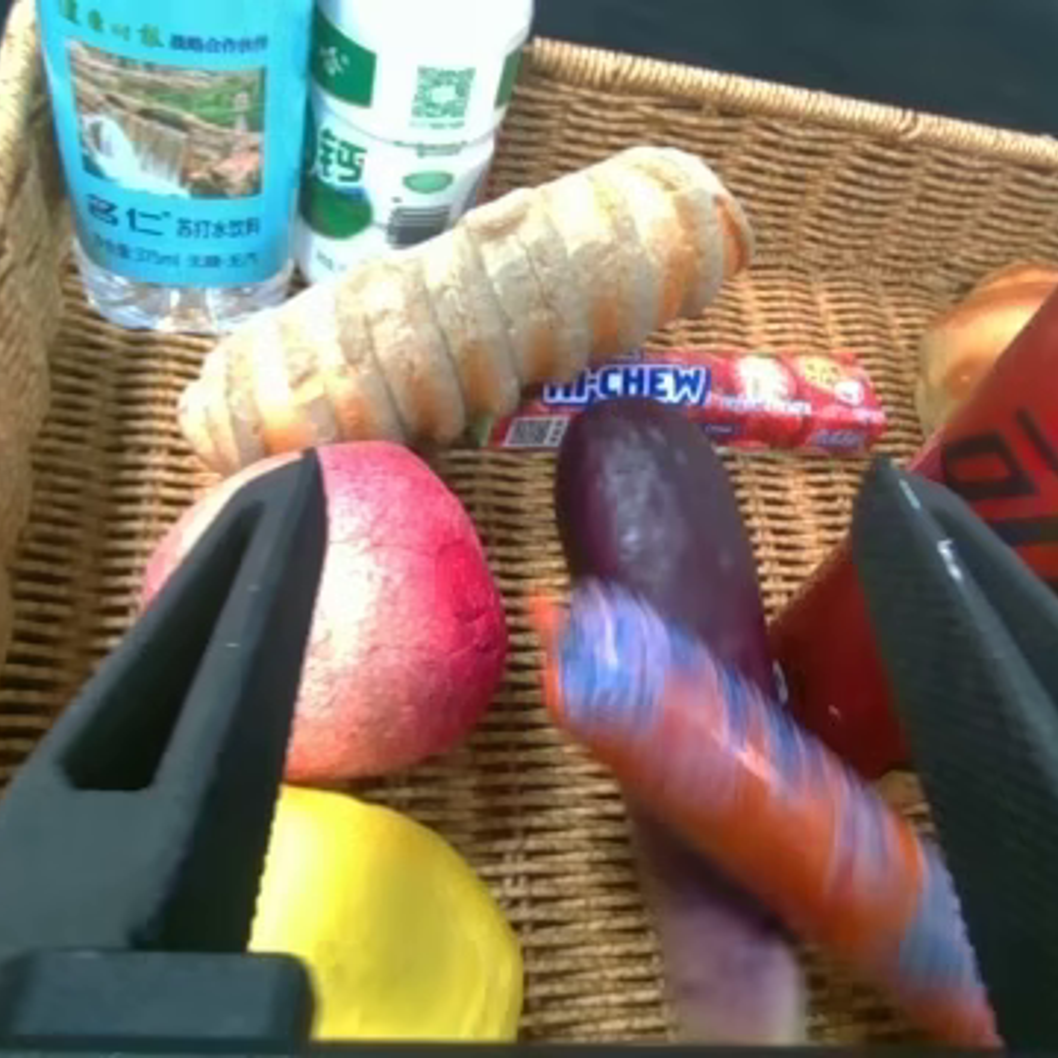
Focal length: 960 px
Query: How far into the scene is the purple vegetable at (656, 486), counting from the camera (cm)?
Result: 22.8
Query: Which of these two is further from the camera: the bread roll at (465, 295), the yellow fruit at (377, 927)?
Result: bread roll
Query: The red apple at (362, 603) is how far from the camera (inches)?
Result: 6.8
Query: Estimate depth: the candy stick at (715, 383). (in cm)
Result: 28.2
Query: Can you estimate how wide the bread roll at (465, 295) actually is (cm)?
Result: 4.2
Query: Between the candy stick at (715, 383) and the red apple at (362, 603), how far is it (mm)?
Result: 150
